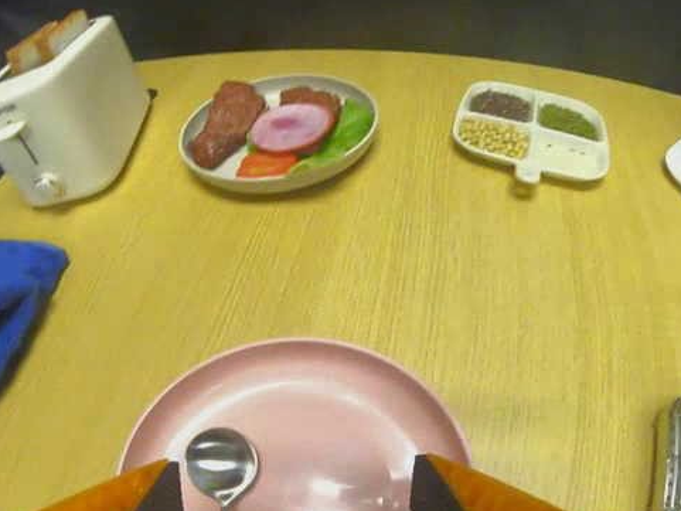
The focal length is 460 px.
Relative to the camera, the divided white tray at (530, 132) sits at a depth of 43 cm.
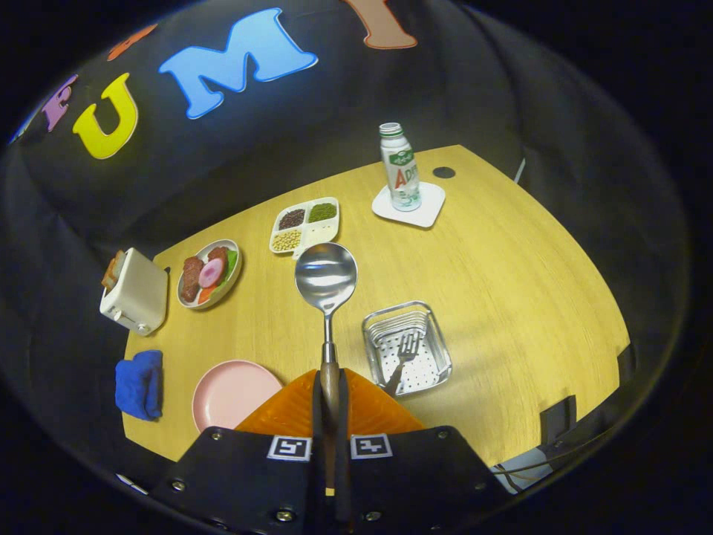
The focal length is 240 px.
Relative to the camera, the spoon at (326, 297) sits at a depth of 15 cm.
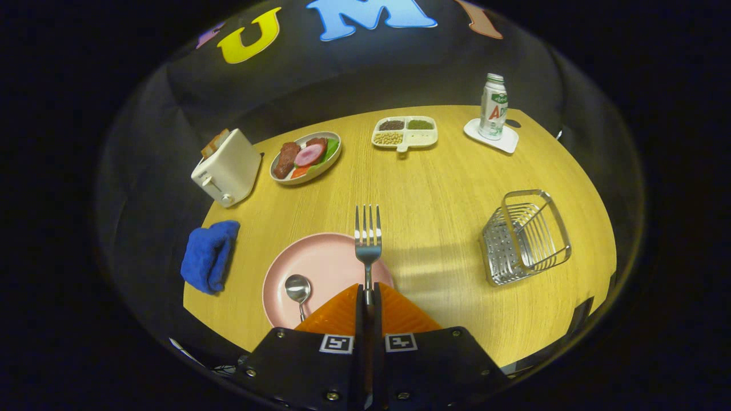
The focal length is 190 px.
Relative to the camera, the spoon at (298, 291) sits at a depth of 23 cm.
